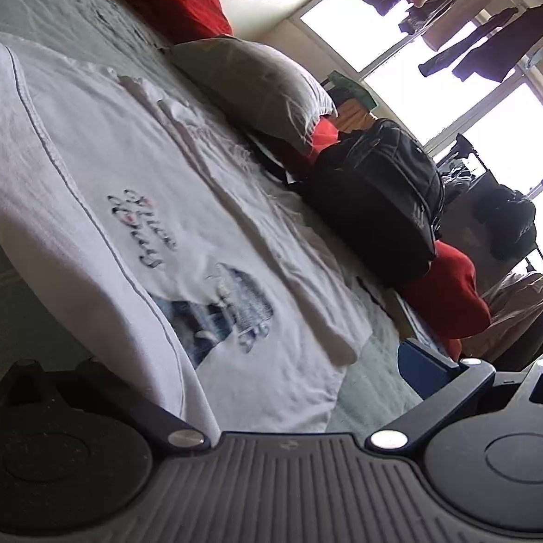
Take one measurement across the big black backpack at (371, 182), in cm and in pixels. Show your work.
Actual span ≈ 31.1 cm
Opposite edges: (336, 144), (435, 251)
Span in the image = sqrt((435 - 336)^2 + (251 - 144)^2) = 146 px
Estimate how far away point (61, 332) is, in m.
0.133
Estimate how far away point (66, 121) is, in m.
0.222
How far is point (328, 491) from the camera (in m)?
0.044
